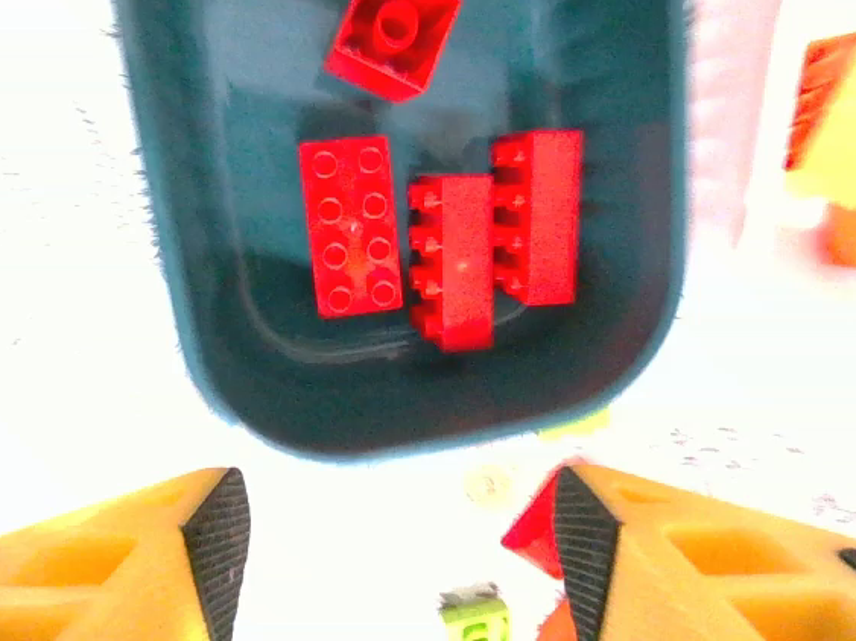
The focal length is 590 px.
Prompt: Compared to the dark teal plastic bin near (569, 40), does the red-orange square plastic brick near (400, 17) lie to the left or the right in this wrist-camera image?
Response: left

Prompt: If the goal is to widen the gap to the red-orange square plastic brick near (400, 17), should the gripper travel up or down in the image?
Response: down

